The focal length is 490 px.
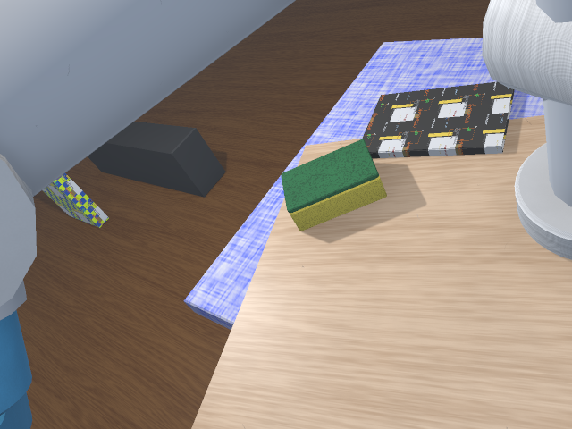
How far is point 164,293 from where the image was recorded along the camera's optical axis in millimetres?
1550

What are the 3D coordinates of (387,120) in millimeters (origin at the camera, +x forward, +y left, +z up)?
(637, -132, 123)

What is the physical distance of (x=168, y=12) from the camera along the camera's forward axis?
0.197 metres

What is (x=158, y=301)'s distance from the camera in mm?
1537

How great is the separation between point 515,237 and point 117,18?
0.395 metres

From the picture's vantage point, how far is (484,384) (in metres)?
0.379

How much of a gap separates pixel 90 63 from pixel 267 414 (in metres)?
0.344

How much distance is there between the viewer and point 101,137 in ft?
0.759

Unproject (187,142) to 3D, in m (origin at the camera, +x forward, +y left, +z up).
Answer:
(1.711, 0.341, 0.249)

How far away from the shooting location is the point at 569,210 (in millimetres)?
409

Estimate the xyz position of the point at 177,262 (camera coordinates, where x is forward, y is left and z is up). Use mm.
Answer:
(1628, 357, -157)

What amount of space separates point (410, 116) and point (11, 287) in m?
0.509

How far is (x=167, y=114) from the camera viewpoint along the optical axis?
2428 mm

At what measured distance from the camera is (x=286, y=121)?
1.935m

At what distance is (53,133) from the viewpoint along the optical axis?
21.3cm

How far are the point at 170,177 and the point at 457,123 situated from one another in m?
1.422
